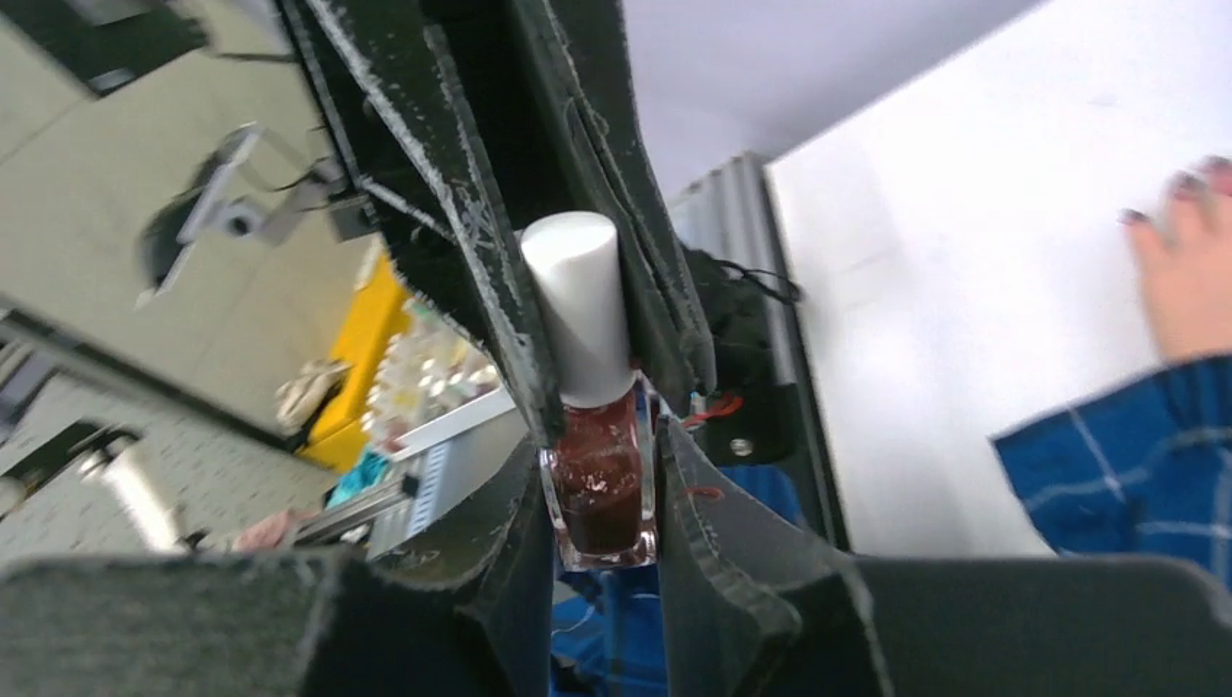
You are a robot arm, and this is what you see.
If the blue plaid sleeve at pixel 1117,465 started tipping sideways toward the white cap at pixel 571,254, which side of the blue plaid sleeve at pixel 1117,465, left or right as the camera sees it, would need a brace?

left

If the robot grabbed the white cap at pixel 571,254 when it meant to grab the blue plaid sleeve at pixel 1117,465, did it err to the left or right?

left

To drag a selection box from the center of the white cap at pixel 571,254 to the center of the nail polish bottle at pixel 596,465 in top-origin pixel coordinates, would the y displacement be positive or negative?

positive

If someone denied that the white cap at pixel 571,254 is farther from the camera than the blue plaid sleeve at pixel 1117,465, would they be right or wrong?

right

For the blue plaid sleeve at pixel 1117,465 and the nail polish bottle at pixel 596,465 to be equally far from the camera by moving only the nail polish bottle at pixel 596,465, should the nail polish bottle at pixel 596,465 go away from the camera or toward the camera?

away from the camera

